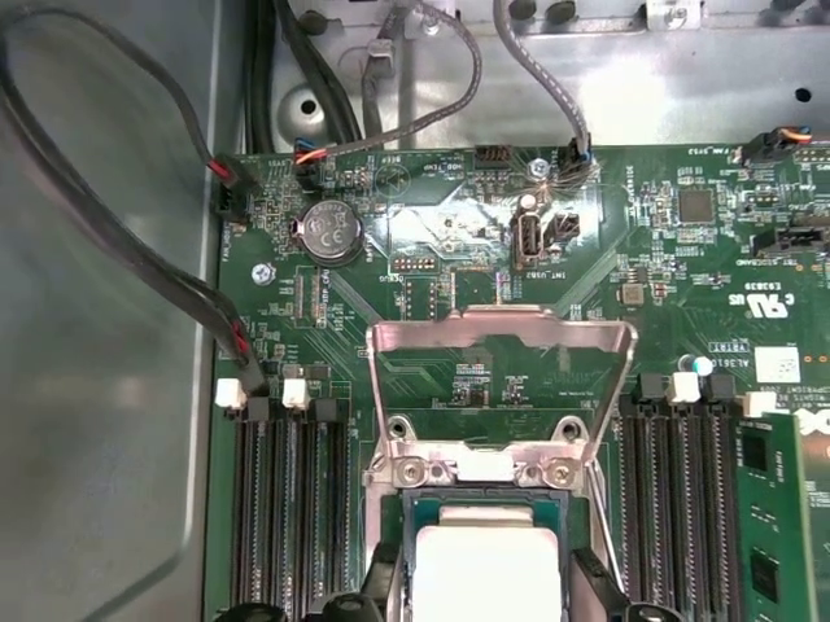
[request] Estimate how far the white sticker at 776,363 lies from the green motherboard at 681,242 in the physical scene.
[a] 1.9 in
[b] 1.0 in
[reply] [a] 1.9 in
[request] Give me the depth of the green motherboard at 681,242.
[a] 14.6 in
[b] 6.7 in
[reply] [b] 6.7 in
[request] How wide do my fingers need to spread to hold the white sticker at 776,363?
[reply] 0.5 in
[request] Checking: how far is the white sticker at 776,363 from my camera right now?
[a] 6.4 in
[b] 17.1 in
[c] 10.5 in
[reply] [a] 6.4 in
